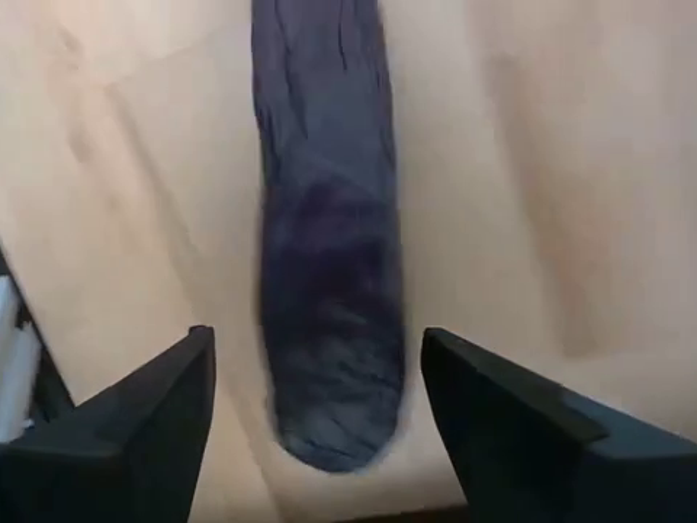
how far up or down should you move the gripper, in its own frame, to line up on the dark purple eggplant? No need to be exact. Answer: 2 centimetres up
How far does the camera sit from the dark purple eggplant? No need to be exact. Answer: 11 centimetres
